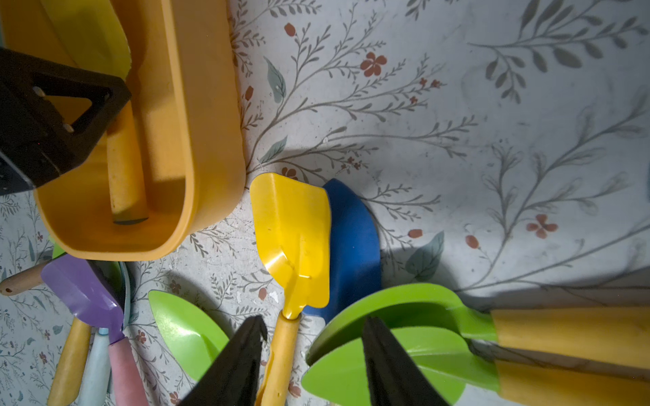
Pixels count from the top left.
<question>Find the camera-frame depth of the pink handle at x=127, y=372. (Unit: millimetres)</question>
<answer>about 246 mm</answer>
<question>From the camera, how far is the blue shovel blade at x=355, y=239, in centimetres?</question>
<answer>about 16.0 cm</answer>
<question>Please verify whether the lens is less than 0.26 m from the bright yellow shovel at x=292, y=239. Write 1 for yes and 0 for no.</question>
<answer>1</answer>
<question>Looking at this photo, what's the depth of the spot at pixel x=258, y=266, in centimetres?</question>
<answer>about 19.6 cm</answer>
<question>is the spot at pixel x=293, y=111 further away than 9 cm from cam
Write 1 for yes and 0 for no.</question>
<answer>1</answer>
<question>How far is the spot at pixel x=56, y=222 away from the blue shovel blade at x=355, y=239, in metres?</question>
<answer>about 0.240 m</answer>
